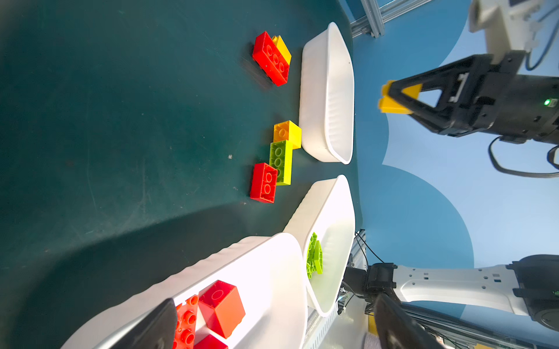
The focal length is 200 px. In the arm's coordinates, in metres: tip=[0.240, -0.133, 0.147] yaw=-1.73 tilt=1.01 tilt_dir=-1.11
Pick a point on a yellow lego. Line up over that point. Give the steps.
Yellow lego: at (286, 130)
Going straight down, the gripper lands at: (152, 256)
Error right in the picture ≈ 0.176 m
Error up in the picture ≈ 0.151 m
Picture right, in the arm's axes = (cos(yaw), sin(yaw)) = (cos(-1.73), sin(-1.73)) = (-0.159, -0.987)
Picture up, in the arm's axes = (-sin(yaw), cos(yaw)) = (0.987, -0.159)
Move = error right × picture right + error up × picture up = 0.176 × (-0.159, -0.987) + 0.151 × (0.987, -0.159) = (0.121, -0.198) m
New position = tip + move = (0.240, -0.133) + (0.121, -0.198) = (0.361, -0.331) m
Length of the move = √(0.121² + (-0.198)²) = 0.232 m
Already lined up (within 0.02 m)? 0.232 ≥ 0.02, so no
